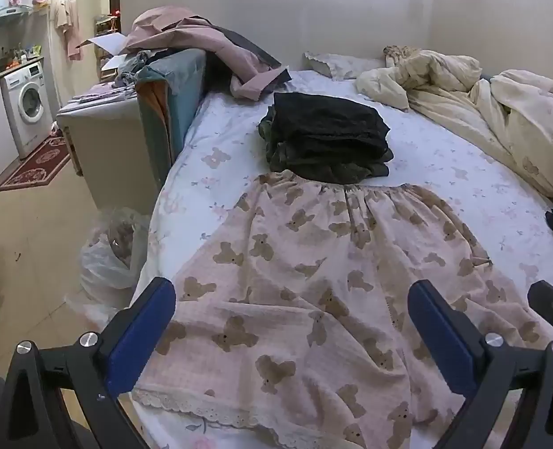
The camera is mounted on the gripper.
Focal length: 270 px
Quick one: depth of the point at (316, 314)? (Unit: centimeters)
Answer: around 28.8 centimeters
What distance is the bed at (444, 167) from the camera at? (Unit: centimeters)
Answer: around 59.1 centimeters
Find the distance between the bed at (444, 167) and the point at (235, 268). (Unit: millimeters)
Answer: around 573 millimeters
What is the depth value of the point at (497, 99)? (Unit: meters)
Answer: around 0.652 meters
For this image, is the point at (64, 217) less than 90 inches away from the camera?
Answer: yes
